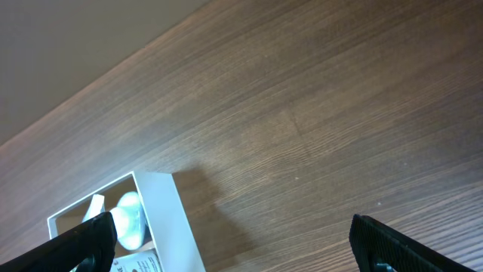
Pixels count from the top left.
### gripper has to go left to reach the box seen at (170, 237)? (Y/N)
Y

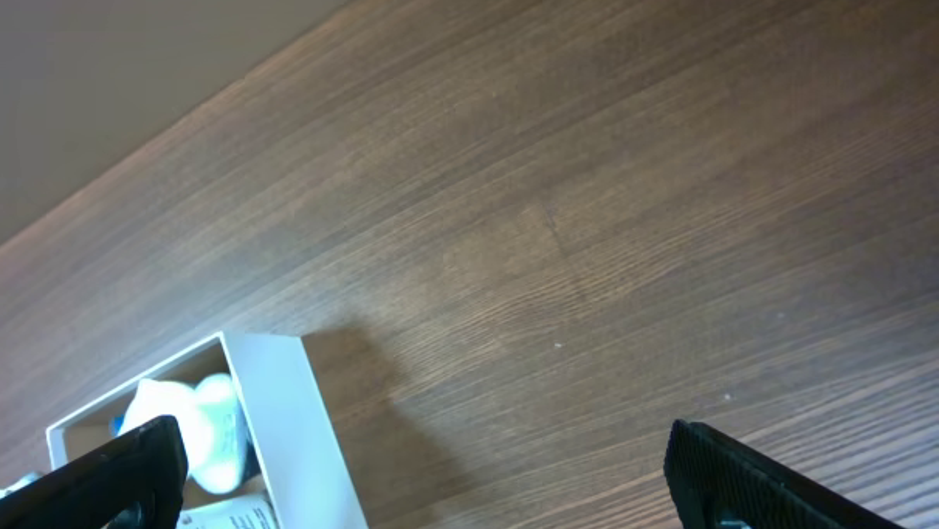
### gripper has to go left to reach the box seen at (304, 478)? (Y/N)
Y

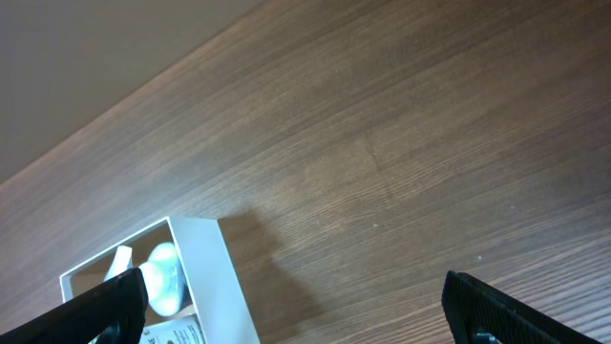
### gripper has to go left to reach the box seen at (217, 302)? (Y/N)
Y

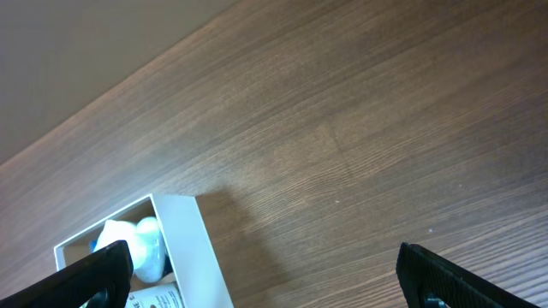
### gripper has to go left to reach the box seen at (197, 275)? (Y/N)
Y

